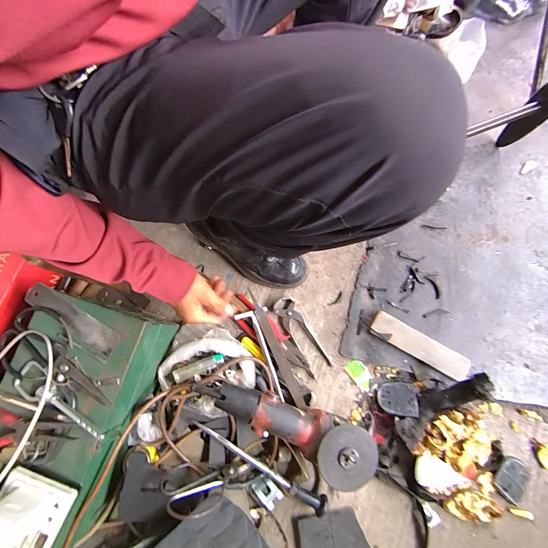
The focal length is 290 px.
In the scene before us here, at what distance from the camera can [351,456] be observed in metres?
0.425

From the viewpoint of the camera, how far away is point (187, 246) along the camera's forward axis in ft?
2.014

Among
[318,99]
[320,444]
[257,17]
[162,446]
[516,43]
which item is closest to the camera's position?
[318,99]

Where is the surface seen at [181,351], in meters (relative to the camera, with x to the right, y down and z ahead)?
(-0.161, 0.134, 0.496)

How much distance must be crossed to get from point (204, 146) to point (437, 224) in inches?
21.53

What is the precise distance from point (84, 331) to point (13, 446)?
161 mm

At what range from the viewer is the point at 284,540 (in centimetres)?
46.8

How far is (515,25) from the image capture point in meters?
0.689

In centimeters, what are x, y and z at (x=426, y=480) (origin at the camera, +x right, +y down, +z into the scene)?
(24.1, 32.6, 45.1)

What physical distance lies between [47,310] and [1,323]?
13.9 cm

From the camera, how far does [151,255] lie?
384 mm

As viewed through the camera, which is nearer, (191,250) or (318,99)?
(318,99)

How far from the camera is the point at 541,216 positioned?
1.907 ft

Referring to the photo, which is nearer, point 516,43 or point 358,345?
point 358,345

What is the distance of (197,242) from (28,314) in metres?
0.301

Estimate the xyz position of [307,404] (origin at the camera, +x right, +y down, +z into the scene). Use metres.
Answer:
(0.059, 0.233, 0.509)

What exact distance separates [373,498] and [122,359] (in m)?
0.469

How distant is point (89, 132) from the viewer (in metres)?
0.244

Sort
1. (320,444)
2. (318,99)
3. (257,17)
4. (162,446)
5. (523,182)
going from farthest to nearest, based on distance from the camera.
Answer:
(523,182)
(162,446)
(320,444)
(257,17)
(318,99)

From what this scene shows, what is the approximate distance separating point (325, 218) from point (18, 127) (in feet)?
0.845

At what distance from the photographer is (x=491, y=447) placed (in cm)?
48.5

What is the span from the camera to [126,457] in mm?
460

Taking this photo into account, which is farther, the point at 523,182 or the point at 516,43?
the point at 516,43
